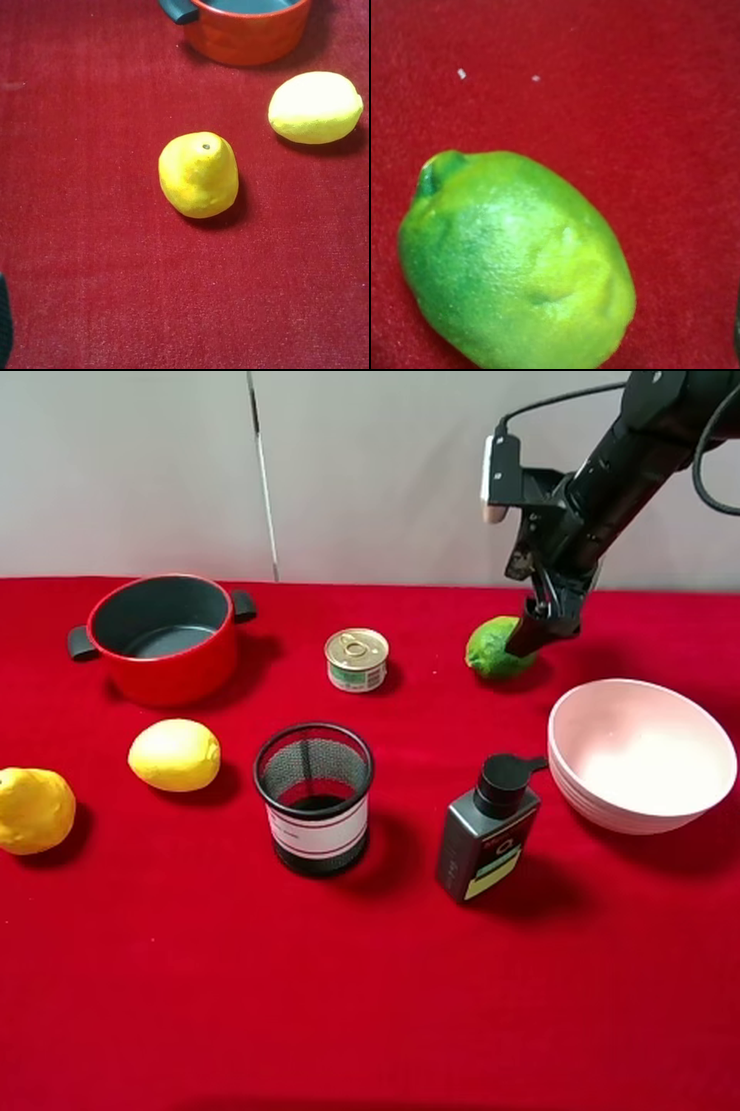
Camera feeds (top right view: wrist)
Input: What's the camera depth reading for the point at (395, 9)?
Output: 17.6 cm
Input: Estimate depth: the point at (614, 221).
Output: 20.1 cm
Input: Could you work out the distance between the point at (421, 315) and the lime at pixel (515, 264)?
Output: 6.9 cm
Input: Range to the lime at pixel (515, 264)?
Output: 13.2 cm
